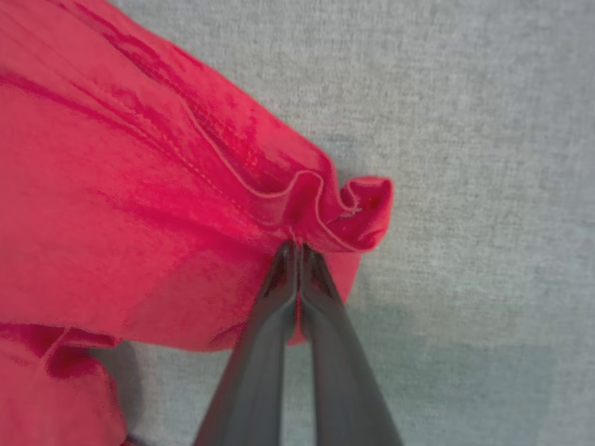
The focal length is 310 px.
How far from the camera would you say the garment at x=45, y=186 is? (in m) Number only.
0.094
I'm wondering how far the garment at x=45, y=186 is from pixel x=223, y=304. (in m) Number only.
0.070
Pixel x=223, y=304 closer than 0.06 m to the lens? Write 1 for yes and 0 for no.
0
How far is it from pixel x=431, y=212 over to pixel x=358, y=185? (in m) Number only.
0.026
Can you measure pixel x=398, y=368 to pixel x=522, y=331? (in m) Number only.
0.044
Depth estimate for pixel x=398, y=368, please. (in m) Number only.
0.106
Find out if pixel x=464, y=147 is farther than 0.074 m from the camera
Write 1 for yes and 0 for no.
1
